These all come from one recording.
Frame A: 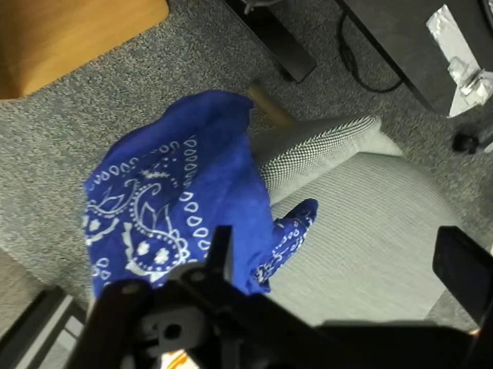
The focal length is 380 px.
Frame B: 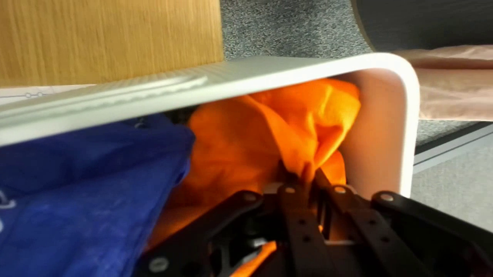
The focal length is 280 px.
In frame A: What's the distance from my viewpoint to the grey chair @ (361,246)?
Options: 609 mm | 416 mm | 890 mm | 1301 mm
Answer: 609 mm
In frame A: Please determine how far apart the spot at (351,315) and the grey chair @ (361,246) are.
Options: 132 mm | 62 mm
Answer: 132 mm
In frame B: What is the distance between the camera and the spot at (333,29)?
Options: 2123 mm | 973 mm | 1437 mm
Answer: 973 mm
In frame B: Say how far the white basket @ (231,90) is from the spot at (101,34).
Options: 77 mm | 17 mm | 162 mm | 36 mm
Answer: 162 mm
